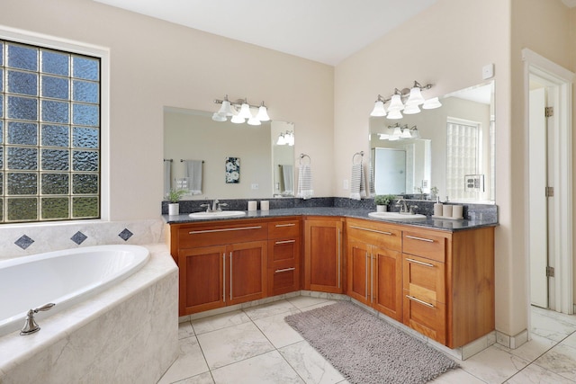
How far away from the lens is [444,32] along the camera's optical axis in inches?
92.2

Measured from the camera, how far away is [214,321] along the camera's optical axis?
234 cm

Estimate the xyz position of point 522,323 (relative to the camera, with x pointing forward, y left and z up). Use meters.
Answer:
(2.01, -1.67, -0.94)

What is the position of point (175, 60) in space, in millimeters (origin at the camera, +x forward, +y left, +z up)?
(2693, 1070, 1254)

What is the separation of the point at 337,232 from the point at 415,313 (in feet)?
3.12

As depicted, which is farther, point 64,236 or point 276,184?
point 276,184

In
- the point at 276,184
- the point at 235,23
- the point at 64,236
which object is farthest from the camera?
the point at 276,184

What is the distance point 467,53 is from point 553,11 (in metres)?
0.87

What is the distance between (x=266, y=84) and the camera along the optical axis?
10.4ft

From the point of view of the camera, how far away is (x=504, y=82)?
6.42ft

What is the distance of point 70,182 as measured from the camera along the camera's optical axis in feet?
7.88

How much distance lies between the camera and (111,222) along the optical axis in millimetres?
2422

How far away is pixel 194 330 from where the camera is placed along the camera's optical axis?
2189 mm

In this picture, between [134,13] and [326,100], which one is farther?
[326,100]

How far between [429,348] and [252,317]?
1.36 m

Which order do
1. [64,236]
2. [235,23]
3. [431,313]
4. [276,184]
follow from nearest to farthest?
[431,313] → [64,236] → [235,23] → [276,184]

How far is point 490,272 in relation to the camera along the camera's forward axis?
78.4 inches

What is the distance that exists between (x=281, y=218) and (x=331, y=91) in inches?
74.8

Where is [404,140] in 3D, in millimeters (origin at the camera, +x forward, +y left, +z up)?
(2771, -1145, 504)

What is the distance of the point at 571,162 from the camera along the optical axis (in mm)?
2367

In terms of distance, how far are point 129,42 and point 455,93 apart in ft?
9.26

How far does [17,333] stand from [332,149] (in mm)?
3200

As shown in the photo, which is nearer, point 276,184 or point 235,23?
point 235,23
